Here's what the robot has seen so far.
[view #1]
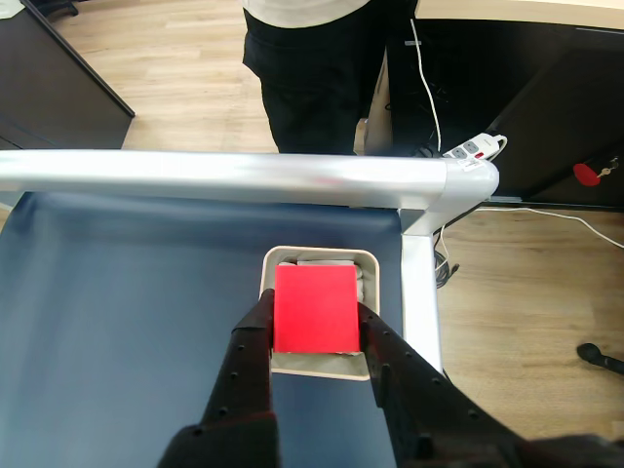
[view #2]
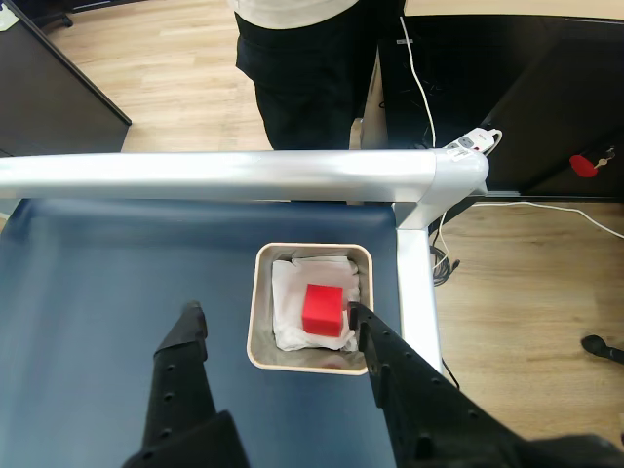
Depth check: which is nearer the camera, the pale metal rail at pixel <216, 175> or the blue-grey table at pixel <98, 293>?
Should be the pale metal rail.
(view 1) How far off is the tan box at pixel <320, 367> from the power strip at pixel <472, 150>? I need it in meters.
Best guess: 0.650 m.
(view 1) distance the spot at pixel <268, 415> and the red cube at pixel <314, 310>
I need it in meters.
Around 0.054 m.
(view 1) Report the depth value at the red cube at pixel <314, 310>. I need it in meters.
Depth: 0.114 m.
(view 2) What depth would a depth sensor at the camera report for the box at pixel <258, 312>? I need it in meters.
The camera is 0.159 m from the box at pixel <258, 312>.
